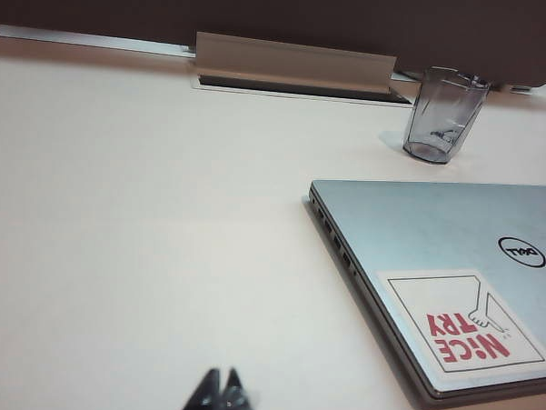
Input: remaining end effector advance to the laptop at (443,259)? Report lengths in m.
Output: 0.217 m
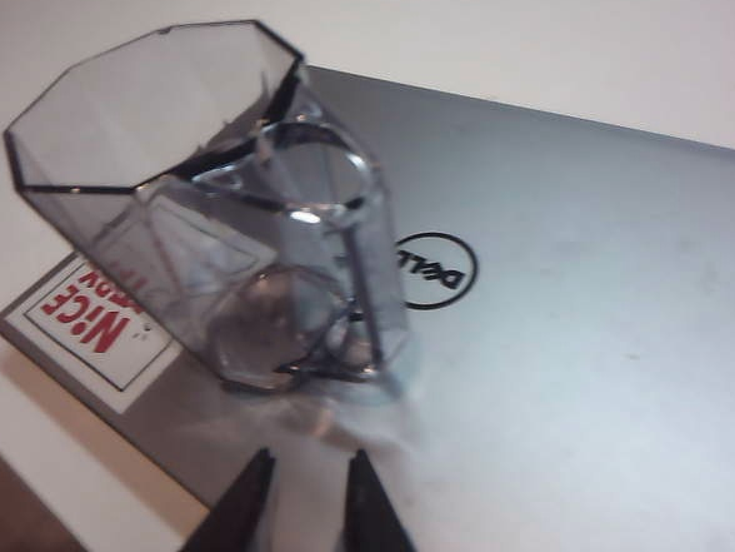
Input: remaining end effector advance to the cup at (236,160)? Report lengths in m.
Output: 0.056 m
